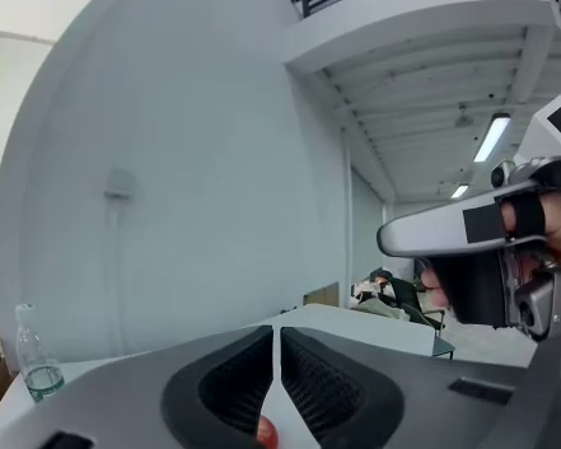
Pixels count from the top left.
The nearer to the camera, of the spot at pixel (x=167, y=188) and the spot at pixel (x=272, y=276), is the spot at pixel (x=167, y=188).
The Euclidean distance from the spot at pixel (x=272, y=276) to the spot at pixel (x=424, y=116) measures 248.2 centimetres.
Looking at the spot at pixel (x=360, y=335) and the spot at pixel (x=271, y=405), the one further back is the spot at pixel (x=360, y=335).
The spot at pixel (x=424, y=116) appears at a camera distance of 181.3 centimetres.
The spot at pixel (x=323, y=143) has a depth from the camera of 158.9 centimetres.
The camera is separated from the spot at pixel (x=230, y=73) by 80.5 centimetres.
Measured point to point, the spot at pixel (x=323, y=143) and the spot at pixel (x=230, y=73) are 99.9 centimetres apart.
